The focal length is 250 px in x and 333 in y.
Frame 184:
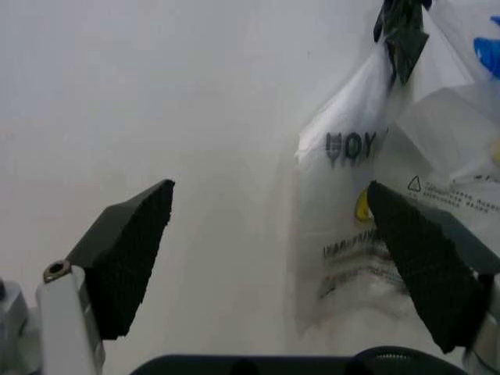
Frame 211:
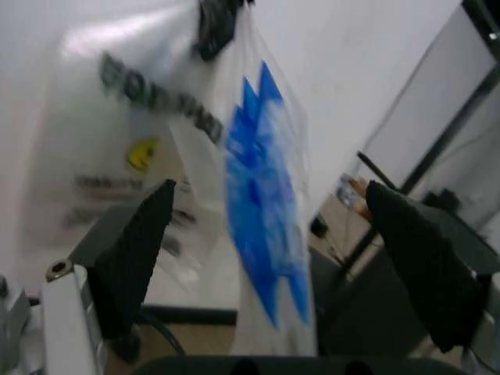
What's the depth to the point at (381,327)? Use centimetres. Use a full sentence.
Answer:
In this image, the depth of the point at (381,327) is roughly 71.1 centimeters.
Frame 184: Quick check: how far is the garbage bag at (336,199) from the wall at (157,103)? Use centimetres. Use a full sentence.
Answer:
The actual distance between the garbage bag at (336,199) and the wall at (157,103) is close to 32.6 centimeters.
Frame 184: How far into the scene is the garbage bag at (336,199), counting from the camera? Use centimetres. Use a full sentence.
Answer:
The garbage bag at (336,199) lies at roughly 43.7 centimeters from the camera.
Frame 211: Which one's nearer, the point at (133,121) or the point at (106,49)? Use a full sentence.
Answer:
Between the point at (133,121) and the point at (106,49), the one that comes first in depth is the point at (106,49).
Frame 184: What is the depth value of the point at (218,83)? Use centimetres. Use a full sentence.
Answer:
The point at (218,83) appears at a camera distance of 41.5 centimeters.
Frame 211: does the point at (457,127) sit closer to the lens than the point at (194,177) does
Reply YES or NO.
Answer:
NO
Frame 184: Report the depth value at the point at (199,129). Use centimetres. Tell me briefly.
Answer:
The point at (199,129) sits 42.9 centimeters from the camera.
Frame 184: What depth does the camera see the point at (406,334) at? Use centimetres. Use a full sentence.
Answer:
Measured from the camera, the point at (406,334) is 48.3 centimeters away.
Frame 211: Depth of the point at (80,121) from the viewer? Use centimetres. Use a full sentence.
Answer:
In camera coordinates, the point at (80,121) has a depth of 34.6 centimeters.
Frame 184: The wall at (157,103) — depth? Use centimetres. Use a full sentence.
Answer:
The camera is separated from the wall at (157,103) by 41.6 centimeters.
